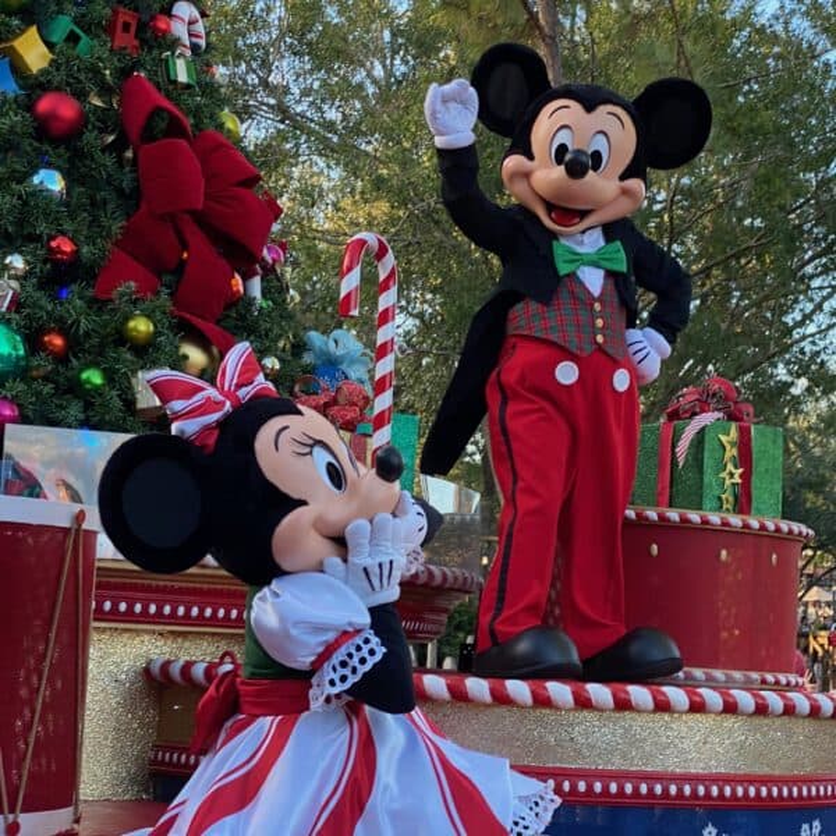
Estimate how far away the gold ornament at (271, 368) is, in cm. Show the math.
Edges: (270, 355), (271, 379)
Actual size ≈ 7.9 cm
Apparent size = √((271 − 270)² + (379 − 355)²) = 24 px
Focal length ≈ 1360 px
Depth = focal length × actual size ÷ apparent size = 1360 × 7.9 ÷ 24 = 447.7 cm
